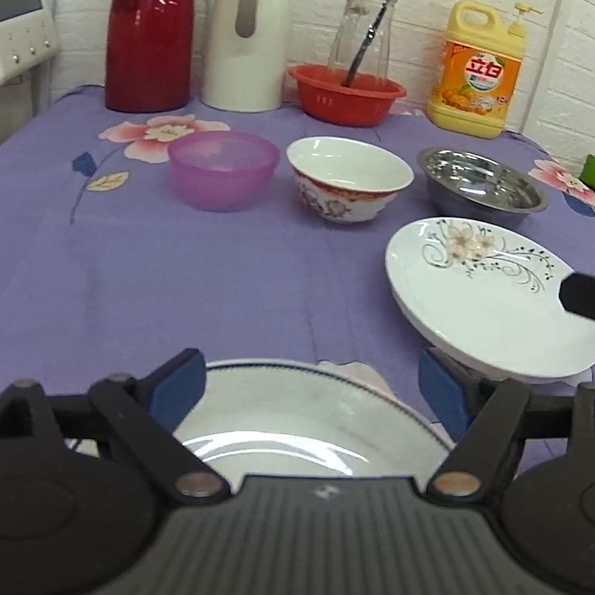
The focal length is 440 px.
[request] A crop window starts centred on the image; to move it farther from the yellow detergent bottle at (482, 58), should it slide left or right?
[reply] Left
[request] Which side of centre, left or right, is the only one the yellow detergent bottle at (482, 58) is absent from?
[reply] Left
